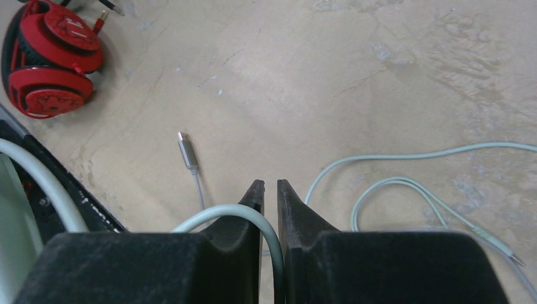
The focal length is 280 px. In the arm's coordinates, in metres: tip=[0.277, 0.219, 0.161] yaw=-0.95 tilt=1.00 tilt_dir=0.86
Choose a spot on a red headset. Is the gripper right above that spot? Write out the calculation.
Red headset: at (50, 47)
Spot straight below the gripper: (322, 179)
Offset right in the image ~ -0.308 m
Offset up in the image ~ 0.157 m
Image right, in the arm's axes = (cos(yaw), sin(yaw)) = (cos(-0.95), sin(-0.95)) = (0.582, -0.813)
Image up, in the arm's axes = (-sin(yaw), cos(yaw)) = (0.813, 0.582)
Move = offset right * image right + offset up * image up = -0.308 * (0.582, -0.813) + 0.157 * (0.813, 0.582) = (-0.052, 0.342) m
Target = tip + move = (0.277, 0.219) + (-0.052, 0.342) = (0.225, 0.561) m
Length of the move = sqrt((-0.052)**2 + 0.342**2) = 0.346 m
Lined up (within 0.02 m)? 0.346 >= 0.02, so no
